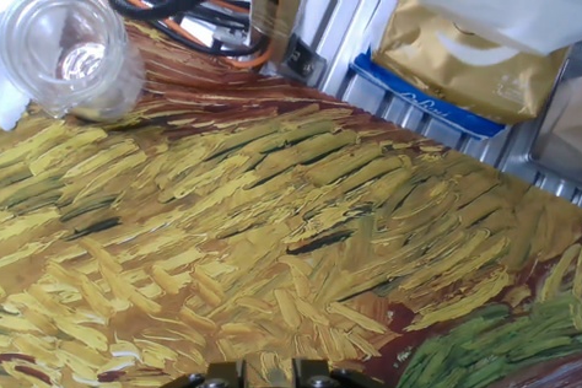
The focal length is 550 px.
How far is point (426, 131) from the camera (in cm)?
50.9
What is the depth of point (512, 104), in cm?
43.1
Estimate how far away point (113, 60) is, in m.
0.38
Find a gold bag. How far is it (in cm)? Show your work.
Location: (499, 86)
Endpoints: (384, 38), (549, 90)
Size in pixels = √((549 − 384)² + (90 − 38)²) = 173 px
Actual size ≈ 13.2 cm
Distance = focal length × actual size / size in pixels = 550 × 13.2 / 173 = 42.0 cm
